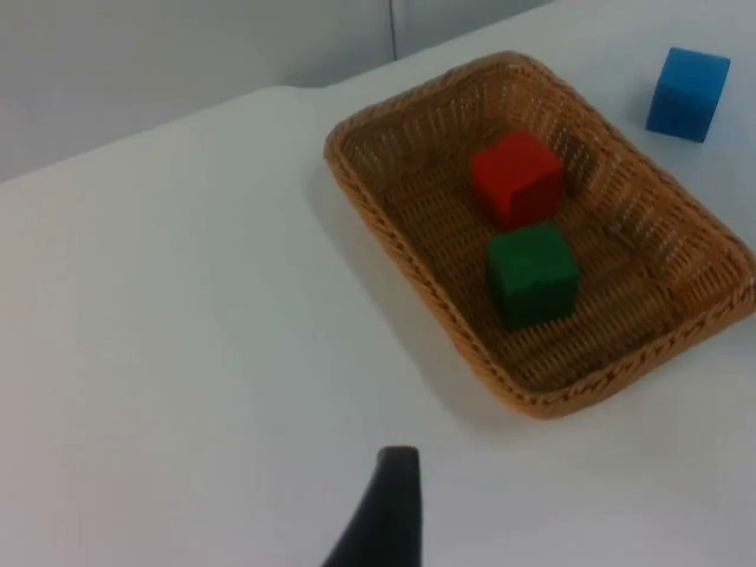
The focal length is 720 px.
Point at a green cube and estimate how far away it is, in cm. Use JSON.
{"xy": [532, 271], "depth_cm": 47.9}
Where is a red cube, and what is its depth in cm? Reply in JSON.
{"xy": [517, 174], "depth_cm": 52.8}
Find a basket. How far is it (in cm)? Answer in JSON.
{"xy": [667, 277], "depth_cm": 51.8}
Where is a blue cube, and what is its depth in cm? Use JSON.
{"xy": [691, 82], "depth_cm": 58.1}
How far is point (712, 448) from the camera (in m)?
0.47
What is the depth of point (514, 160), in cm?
53.6
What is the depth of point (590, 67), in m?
0.67
